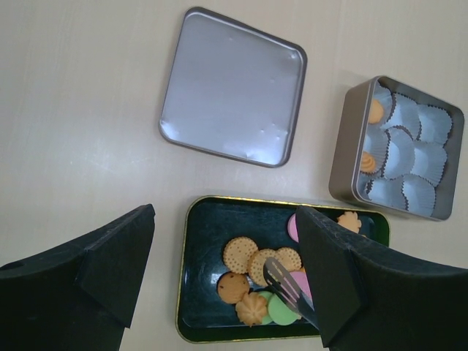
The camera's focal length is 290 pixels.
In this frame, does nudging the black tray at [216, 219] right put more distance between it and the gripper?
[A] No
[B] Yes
A
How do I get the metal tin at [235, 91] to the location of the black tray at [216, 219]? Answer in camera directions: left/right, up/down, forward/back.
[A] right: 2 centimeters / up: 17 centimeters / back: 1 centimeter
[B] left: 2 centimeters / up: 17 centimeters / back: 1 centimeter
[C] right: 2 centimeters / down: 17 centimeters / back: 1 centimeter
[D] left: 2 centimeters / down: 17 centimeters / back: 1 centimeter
D
